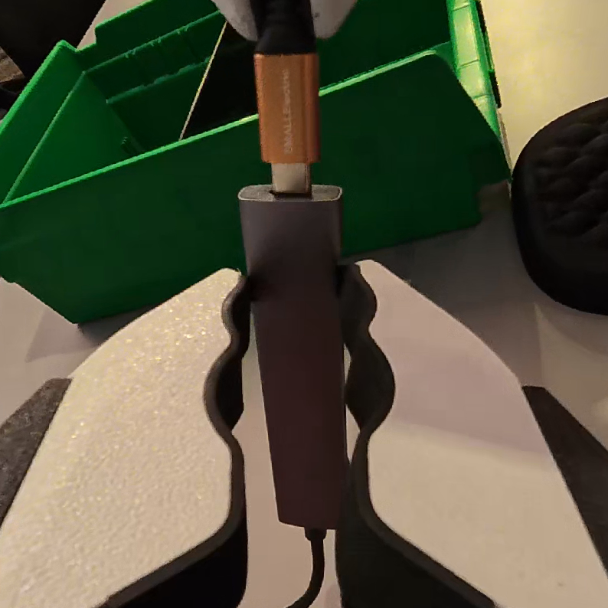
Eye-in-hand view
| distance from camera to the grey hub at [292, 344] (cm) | 14.4 |
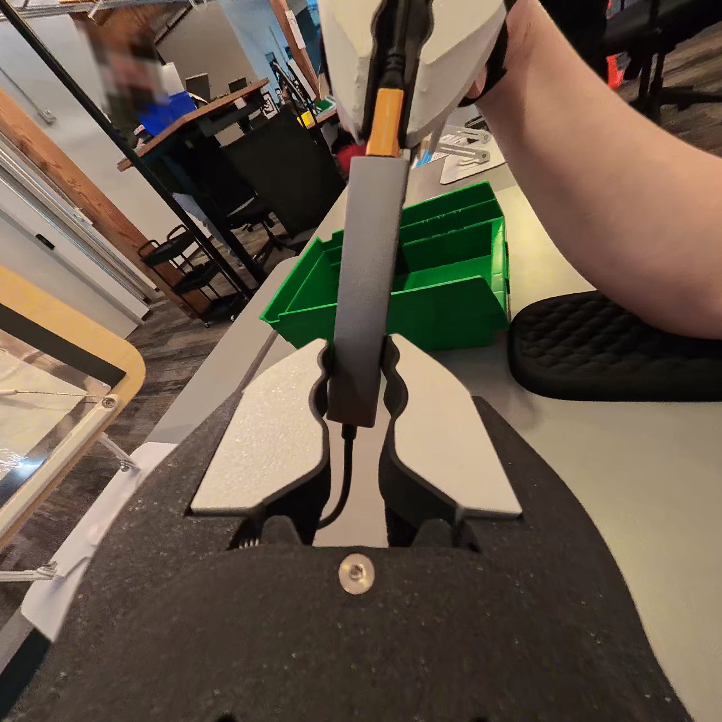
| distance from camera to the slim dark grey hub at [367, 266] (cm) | 11.6 |
